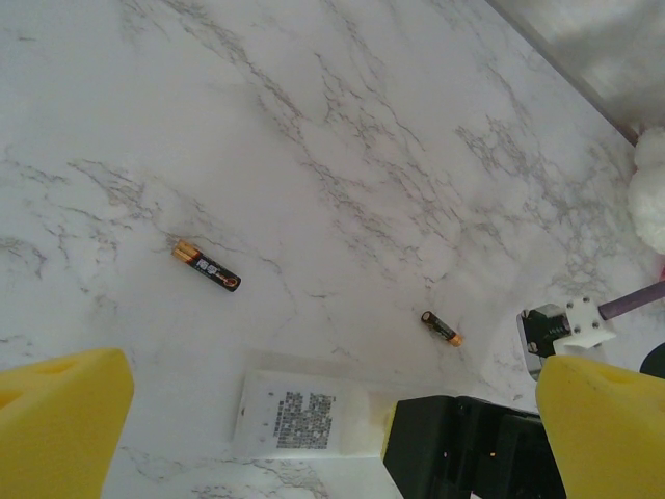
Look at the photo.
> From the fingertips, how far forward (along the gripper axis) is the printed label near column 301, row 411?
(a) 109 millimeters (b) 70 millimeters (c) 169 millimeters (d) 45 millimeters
a
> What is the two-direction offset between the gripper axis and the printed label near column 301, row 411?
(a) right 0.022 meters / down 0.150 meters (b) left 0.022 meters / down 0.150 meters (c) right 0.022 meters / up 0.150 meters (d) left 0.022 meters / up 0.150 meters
b
